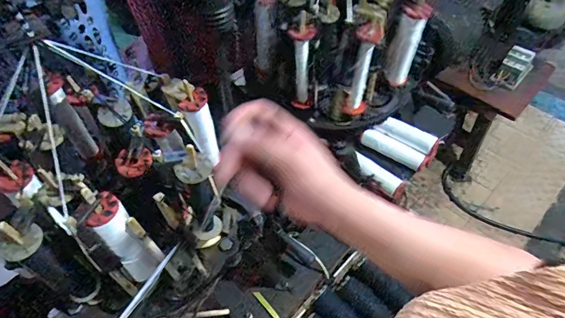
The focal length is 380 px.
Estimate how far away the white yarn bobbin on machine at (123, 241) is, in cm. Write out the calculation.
Endpoints: (100, 196), (158, 264)
Actual span: about 10.6 cm
Span in pixels = sqrt((158 - 100)^2 + (264 - 196)^2) = 89 px
Distance from the camera = focal length * actual span / span in pixels = 380 * 10.6 / 89 = 45.3 cm
